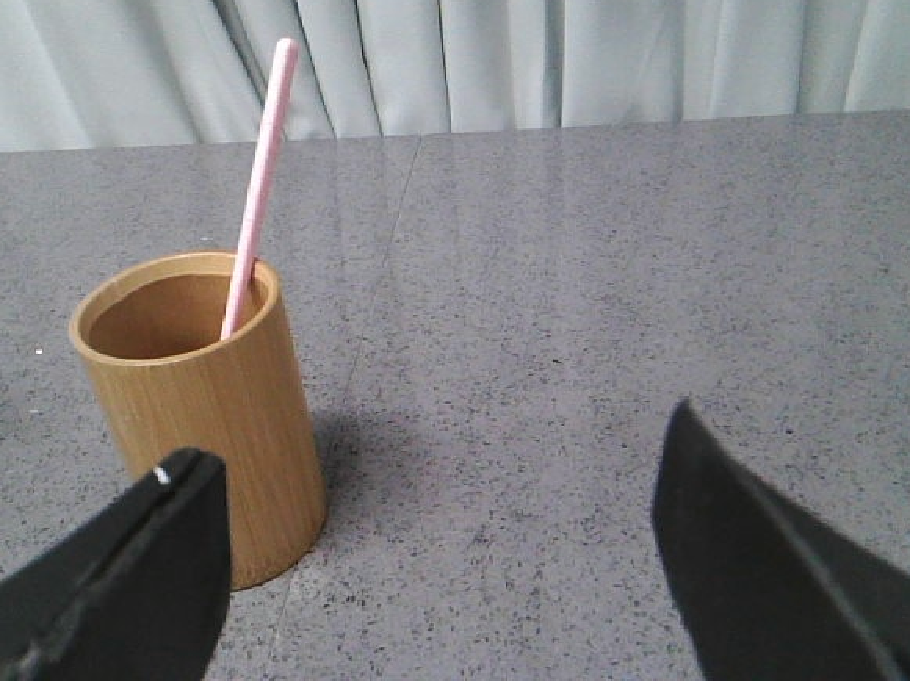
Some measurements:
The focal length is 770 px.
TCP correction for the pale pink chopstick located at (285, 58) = 6 cm left, 5 cm up
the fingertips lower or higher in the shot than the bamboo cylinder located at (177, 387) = lower
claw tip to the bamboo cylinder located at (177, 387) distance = 19 cm
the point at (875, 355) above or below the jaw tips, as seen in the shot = above
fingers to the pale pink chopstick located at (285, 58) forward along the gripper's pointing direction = 23 cm
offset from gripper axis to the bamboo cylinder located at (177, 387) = 9 cm left, 6 cm down
